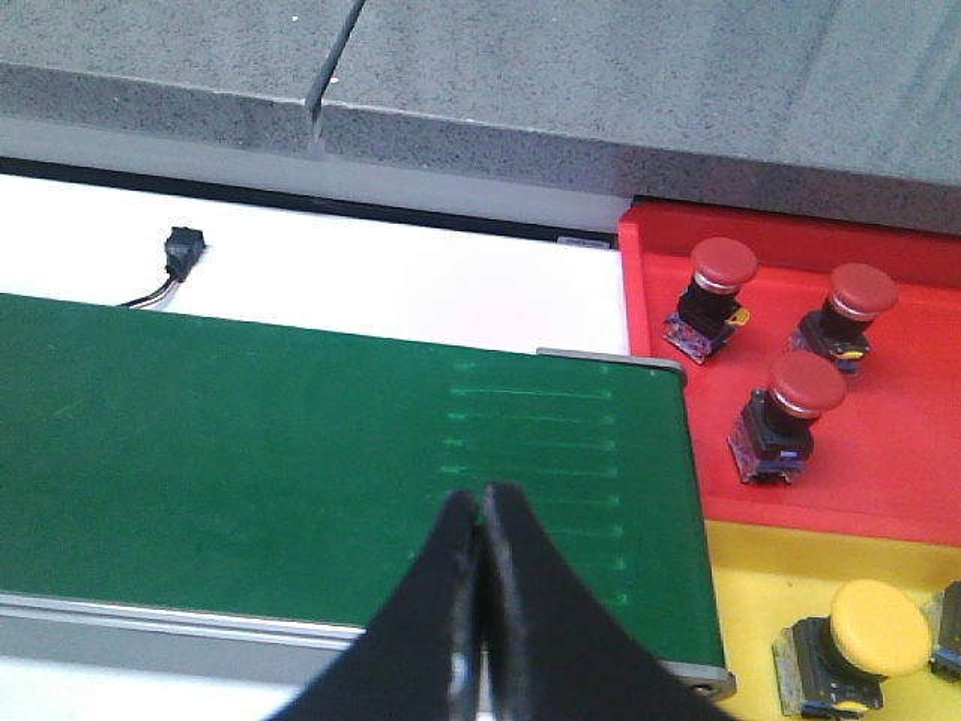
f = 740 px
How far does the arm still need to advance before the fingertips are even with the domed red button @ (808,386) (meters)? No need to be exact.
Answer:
0.24
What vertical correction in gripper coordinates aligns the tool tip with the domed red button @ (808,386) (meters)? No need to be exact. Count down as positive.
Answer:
+0.08
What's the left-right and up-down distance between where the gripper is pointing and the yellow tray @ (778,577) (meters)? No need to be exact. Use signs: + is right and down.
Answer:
(+0.15, +0.18)
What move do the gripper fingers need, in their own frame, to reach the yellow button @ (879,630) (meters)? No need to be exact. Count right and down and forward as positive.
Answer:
(+0.15, +0.14, +0.14)
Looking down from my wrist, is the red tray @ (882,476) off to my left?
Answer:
No
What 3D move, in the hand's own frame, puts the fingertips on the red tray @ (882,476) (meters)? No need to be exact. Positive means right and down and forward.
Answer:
(+0.23, +0.15, +0.28)
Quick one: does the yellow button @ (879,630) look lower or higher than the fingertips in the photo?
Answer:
Lower
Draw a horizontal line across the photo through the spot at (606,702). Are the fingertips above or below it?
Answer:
Above
